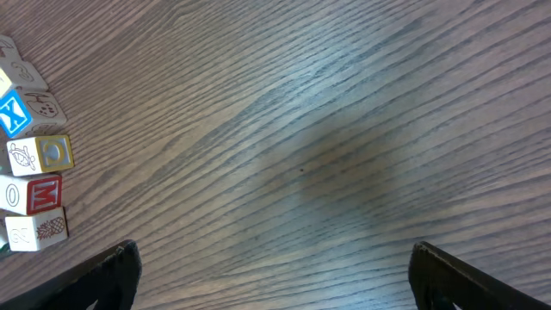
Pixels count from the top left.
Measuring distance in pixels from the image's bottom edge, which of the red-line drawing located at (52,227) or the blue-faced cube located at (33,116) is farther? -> The blue-faced cube.
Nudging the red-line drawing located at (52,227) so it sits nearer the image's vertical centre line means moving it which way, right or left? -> Right.
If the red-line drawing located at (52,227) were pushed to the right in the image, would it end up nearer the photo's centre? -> Yes.
